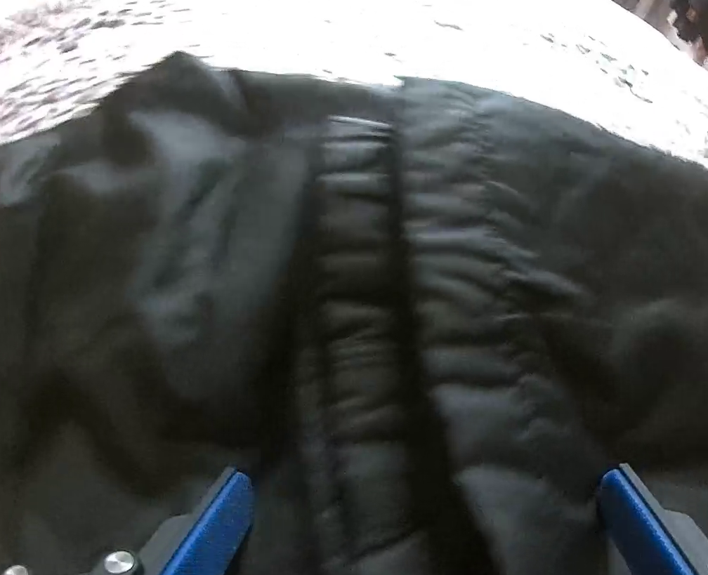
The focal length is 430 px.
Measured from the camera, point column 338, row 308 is 12.1 cm away.
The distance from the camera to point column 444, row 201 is 12.4 cm.
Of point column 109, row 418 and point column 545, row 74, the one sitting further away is point column 545, row 74.
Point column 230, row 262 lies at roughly 13.1 cm from the camera.
